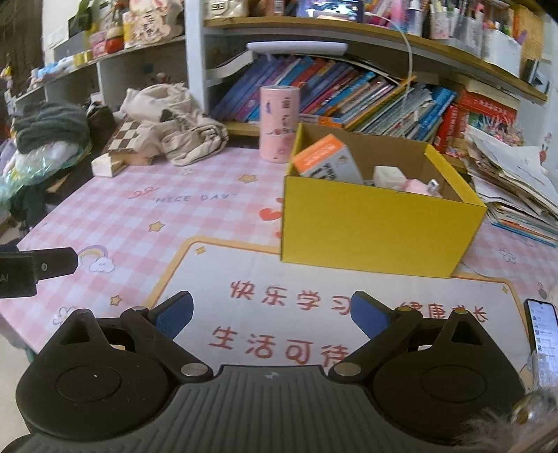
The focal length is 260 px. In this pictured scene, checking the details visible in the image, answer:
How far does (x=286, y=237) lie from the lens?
0.300m

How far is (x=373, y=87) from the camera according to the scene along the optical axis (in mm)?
542

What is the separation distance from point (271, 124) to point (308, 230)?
1.028 ft

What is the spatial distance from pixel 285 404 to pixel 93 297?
0.321 metres

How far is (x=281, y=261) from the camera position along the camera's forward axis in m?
0.326

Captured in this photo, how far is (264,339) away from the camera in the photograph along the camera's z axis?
0.243 meters

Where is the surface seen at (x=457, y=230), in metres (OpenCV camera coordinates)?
(0.220, -0.003, 0.249)

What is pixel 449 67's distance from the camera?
1.642 feet

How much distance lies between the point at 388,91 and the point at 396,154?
0.848ft

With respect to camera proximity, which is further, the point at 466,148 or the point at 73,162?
the point at 466,148

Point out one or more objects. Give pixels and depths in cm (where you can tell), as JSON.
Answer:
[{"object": "orange-and-white carton", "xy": [327, 161], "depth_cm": 24.3}, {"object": "pink cylinder", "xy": [279, 124], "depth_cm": 50.3}, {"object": "white cube", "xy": [387, 176], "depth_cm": 36.5}, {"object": "yellow cardboard box", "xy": [377, 227], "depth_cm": 26.7}, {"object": "white mat", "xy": [314, 296], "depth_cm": 28.5}, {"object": "phone", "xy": [542, 334]}]

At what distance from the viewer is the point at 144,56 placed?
77.3 centimetres

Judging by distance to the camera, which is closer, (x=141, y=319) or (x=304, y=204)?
(x=141, y=319)

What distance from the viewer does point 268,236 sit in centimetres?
36.6

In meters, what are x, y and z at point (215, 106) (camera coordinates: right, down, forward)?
(-0.155, -0.355, 0.663)

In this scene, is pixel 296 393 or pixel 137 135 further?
pixel 137 135

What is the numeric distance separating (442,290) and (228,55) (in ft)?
2.854

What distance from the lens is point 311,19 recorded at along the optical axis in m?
0.420
